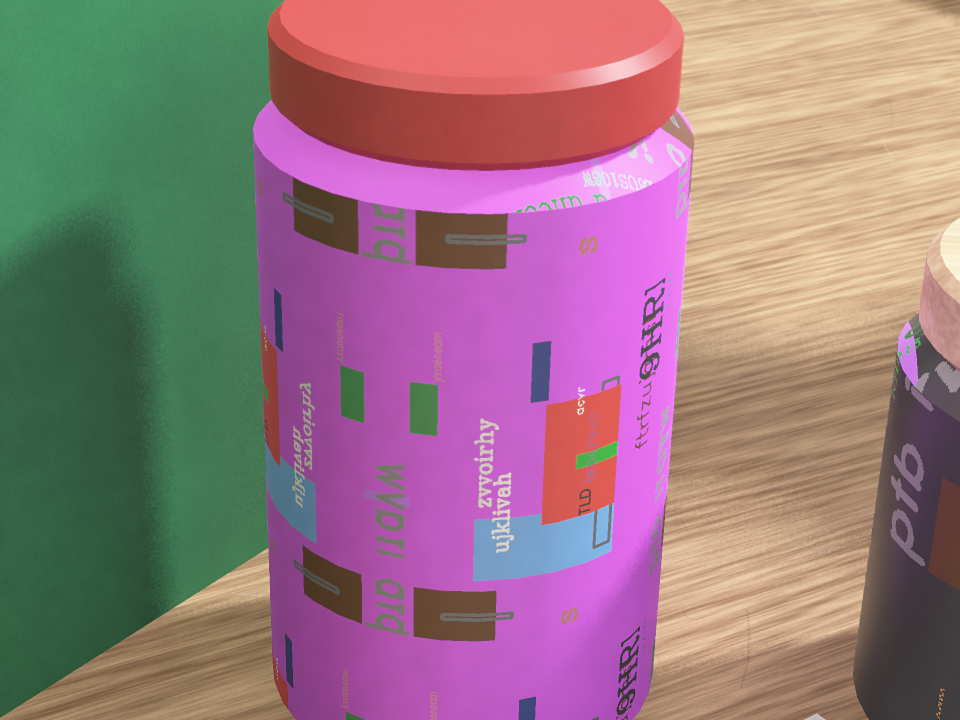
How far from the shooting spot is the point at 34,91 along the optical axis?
1.058ft

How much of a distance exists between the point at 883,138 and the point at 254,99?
0.335 metres

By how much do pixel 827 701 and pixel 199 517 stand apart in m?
0.133

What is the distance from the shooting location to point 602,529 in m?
0.324

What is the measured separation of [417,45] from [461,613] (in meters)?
0.096

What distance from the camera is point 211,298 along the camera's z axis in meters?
0.376

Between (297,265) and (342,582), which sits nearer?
(297,265)

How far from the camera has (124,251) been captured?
352 mm

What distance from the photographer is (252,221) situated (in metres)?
0.379

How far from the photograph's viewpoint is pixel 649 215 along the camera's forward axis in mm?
302

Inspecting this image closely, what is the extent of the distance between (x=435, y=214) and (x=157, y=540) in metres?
0.127

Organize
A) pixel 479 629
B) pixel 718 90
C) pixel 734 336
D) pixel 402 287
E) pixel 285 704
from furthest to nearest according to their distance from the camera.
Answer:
pixel 718 90
pixel 734 336
pixel 285 704
pixel 479 629
pixel 402 287

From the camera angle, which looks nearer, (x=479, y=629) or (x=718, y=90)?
(x=479, y=629)

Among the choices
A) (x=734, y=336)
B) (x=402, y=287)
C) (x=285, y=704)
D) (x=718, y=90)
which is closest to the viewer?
(x=402, y=287)

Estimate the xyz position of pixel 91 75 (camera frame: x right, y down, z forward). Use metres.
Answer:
(-0.068, -0.050, 0.332)

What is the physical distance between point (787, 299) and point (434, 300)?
0.841 ft

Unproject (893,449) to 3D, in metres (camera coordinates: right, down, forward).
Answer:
(0.074, 0.016, 0.337)

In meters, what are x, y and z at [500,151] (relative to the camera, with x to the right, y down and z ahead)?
(0.003, -0.032, 0.287)

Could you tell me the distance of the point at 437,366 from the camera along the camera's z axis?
0.986 ft

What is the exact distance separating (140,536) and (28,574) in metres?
0.029

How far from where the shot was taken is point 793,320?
522 mm

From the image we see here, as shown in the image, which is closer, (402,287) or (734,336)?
(402,287)

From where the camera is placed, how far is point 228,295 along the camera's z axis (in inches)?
14.94
